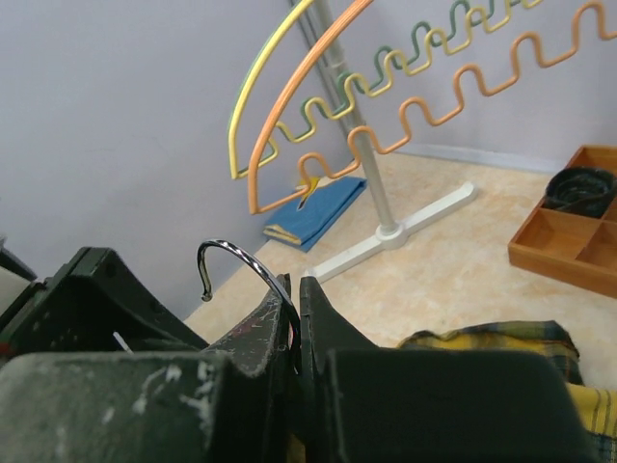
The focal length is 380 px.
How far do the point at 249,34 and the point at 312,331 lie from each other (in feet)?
2.84

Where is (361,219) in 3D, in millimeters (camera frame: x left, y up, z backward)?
(-117, 34, -837)

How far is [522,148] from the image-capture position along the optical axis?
75.1 cm

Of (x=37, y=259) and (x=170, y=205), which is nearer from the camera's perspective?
(x=37, y=259)

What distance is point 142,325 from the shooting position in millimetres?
204

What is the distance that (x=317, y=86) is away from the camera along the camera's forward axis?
96.4cm

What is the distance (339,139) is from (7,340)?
3.203ft

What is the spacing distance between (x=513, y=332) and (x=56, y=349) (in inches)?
19.69

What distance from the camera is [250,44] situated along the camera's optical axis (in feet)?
2.69

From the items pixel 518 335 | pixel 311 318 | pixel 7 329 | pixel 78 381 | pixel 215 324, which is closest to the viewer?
pixel 78 381

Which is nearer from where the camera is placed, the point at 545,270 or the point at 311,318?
the point at 311,318

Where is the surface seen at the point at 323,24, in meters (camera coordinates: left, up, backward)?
(-0.020, 0.273, -0.488)

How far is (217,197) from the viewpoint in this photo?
0.86 meters

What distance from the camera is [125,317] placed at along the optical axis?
20.1cm

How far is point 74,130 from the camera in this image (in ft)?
2.16

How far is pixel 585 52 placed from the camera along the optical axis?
56.9 centimetres

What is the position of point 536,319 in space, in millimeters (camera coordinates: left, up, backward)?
(-314, -117, -515)

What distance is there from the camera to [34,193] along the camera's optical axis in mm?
643

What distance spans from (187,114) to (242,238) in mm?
314

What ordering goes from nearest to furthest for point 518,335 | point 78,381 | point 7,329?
1. point 78,381
2. point 7,329
3. point 518,335

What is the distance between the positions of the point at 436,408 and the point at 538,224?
664 millimetres

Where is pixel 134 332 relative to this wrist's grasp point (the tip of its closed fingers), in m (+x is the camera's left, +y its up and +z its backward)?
(0.093, -0.034, -0.061)

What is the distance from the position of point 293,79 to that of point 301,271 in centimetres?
49.4

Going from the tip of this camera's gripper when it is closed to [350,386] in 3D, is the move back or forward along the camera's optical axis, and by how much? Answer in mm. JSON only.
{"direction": "back", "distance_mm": 115}

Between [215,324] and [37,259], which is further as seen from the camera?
[215,324]

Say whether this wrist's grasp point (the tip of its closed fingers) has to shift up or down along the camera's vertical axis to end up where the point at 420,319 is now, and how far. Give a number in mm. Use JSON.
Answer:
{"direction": "down", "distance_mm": 114}

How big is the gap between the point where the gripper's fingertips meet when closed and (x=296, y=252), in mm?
701
